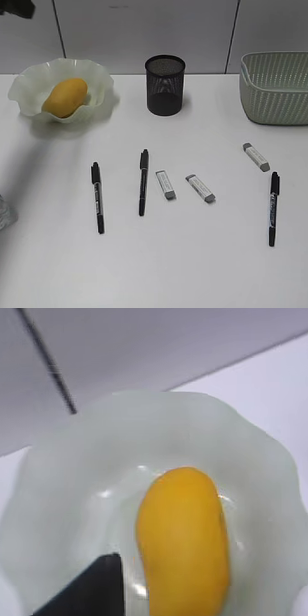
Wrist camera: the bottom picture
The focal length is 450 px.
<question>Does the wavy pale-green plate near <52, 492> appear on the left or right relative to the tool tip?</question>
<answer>left</answer>
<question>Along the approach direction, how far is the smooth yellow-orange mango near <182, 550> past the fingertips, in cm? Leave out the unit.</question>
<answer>16.3</answer>
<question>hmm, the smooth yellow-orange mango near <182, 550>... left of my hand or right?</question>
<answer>left</answer>
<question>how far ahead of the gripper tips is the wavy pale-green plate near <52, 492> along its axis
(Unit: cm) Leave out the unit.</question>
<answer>19.6</answer>
